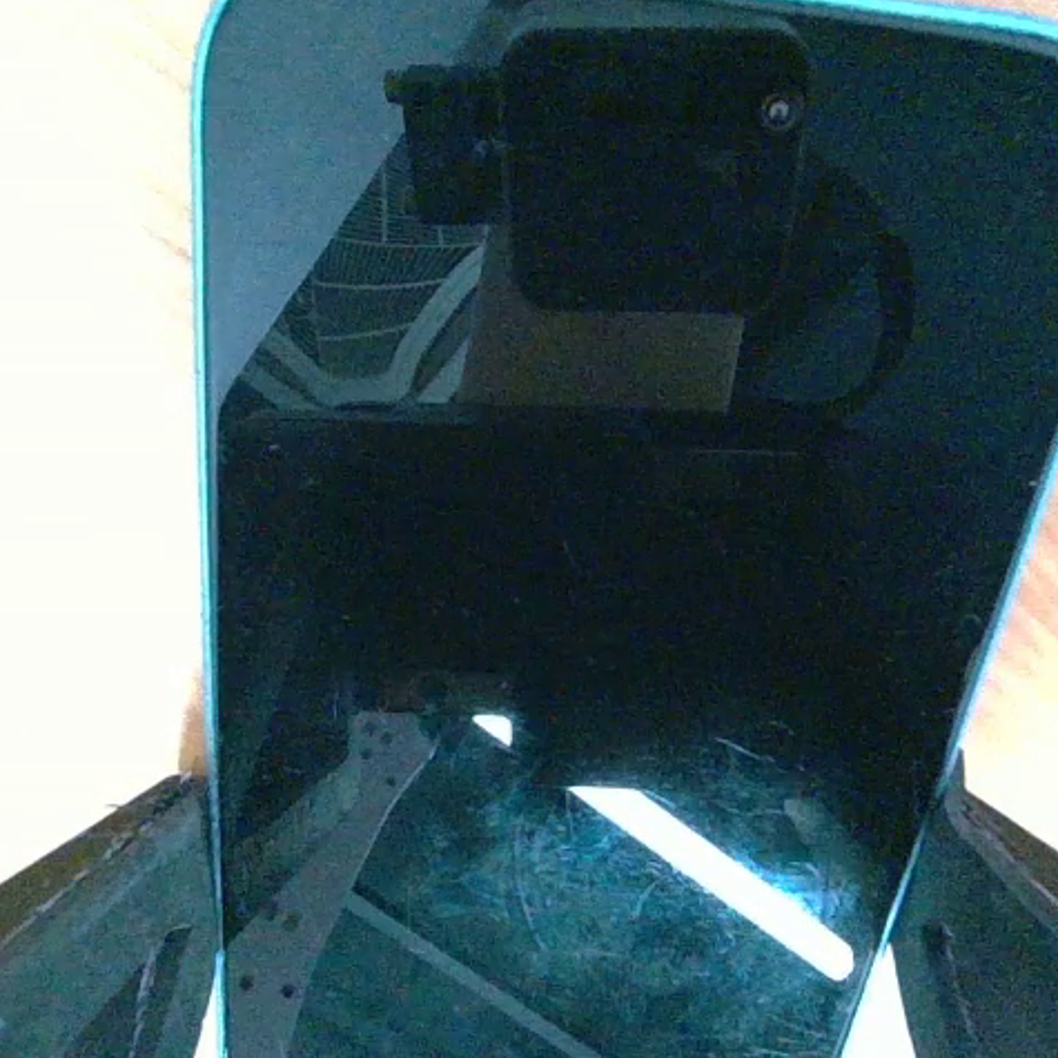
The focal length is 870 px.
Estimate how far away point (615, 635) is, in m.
0.09
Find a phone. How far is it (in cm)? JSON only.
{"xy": [653, 328], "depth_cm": 7.5}
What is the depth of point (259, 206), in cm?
7.4
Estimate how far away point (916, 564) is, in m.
0.08
